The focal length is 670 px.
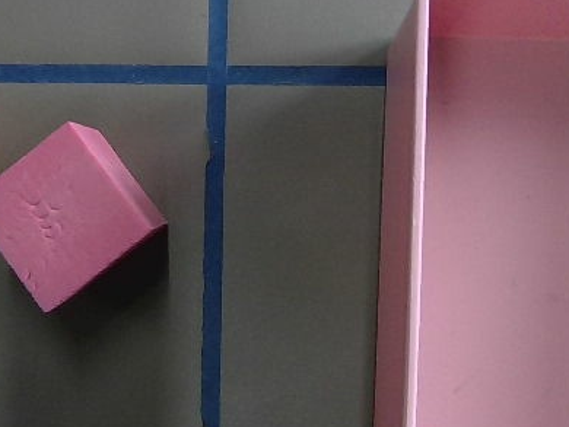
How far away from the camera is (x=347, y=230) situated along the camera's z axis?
1.166 ft

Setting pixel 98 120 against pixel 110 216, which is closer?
pixel 110 216

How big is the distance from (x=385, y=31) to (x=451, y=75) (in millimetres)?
40

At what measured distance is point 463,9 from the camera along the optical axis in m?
0.307

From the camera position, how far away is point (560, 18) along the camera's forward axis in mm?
317

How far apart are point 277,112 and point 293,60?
2.9 cm

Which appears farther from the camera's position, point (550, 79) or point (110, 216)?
point (550, 79)

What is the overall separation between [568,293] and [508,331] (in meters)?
0.035

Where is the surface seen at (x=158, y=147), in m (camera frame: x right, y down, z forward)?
(-0.066, -0.034, 0.348)

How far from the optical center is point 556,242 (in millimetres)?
357

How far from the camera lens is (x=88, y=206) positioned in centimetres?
29.2

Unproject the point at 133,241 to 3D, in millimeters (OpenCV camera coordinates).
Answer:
(-67, 12, 295)

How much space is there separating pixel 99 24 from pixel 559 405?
0.306 metres

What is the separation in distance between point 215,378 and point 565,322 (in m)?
0.180

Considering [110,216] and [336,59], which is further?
[336,59]

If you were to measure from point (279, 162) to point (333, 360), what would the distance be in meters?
0.106

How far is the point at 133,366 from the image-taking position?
1.166 feet

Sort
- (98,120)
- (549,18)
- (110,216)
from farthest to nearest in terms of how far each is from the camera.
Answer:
(98,120) > (549,18) > (110,216)

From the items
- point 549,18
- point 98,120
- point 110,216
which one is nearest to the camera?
point 110,216

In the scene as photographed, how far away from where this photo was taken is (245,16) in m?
0.346

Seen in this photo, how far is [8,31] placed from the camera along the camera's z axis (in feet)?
1.119

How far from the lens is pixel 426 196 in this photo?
35.3cm

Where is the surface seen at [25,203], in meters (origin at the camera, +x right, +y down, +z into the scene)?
(-0.115, -0.004, 0.291)
